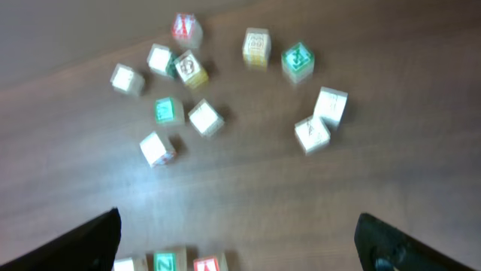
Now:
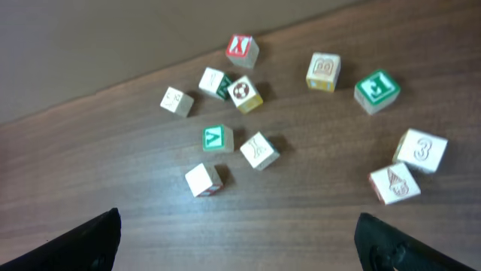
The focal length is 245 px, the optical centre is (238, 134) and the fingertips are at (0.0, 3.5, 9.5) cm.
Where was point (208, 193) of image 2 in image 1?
[164, 162]
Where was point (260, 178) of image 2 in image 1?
[209, 144]
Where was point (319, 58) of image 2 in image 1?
[251, 35]
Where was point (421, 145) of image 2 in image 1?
[329, 100]
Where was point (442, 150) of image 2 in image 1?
[344, 102]
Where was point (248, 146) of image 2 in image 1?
[196, 115]
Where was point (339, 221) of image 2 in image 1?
[274, 172]
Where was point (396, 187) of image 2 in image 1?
[313, 136]
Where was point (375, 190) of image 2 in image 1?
[299, 141]
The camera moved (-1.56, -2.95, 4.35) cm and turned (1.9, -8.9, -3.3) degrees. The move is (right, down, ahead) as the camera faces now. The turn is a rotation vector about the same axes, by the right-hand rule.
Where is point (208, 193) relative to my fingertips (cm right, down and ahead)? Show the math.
Match in image 1: (164, 162)
Lens distortion: small
Without the rotation = (164, 162) rotated by (-1.9, 8.9, 3.3) degrees = (202, 166)
Shift in y = 166 - 193 = -27 px
Pixels from centre = 166 - 134 = 32 px
Depth = (focal length × move down - pixels from centre × move ahead) / shift = (245 × (-2.95) - 32 × 4.35) / (-27) = (-722.75 - 139.2) / (-27) = -861.95 / (-27) = 31.9 cm
Right of the camera = (x - centre x) × depth / focal length = (208 - 238) × 31.9 / 245 = -3.9 cm
Down from the camera = (y - centre y) × depth / focal length = (193 - 134) × 31.9 / 245 = 7.7 cm
From the fingertips = (right, down, depth) - fingertips = (-3.9, 7.7, 31.9) - (0.0, 3.5, 9.5) = (-3.9, 4.2, 22.4) cm
Between the fingers? no
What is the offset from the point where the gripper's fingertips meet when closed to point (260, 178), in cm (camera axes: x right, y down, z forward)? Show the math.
Match in image 1: (209, 144)
Lens distortion: small
Without the rotation = (209, 144) rotated by (-1.9, 8.9, 3.3) degrees = (246, 151)
Shift in y = 151 - 178 = -27 px
Pixels from centre = 151 - 134 = 17 px
Depth = (focal length × move down - pixels from centre × move ahead) / shift = (245 × (-2.95) - 17 × 4.35) / (-27) = (-722.75 - 73.95) / (-27) = -796.7 / (-27) = 29.5 cm
Right of the camera = (x - centre x) × depth / focal length = (260 - 238) × 29.5 / 245 = 2.6 cm
Down from the camera = (y - centre y) × depth / focal length = (178 - 134) × 29.5 / 245 = 5.3 cm
From the fingertips = (right, down, depth) - fingertips = (2.6, 5.3, 29.5) - (0.0, 3.5, 9.5) = (2.6, 1.8, 20.0) cm
Between the fingers? no
